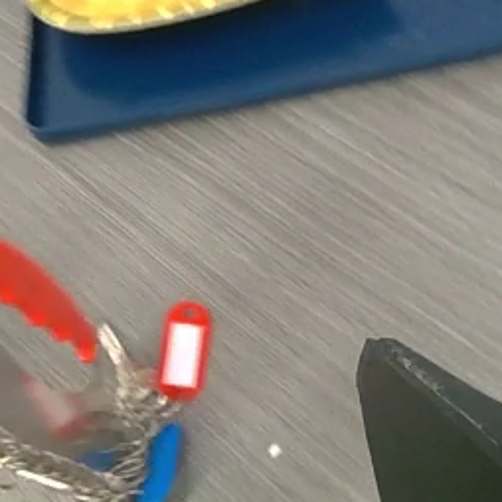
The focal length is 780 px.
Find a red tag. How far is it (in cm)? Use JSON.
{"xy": [186, 331], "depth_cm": 37.2}
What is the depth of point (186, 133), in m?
0.419
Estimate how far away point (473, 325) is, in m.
0.342
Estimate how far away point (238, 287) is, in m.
0.377
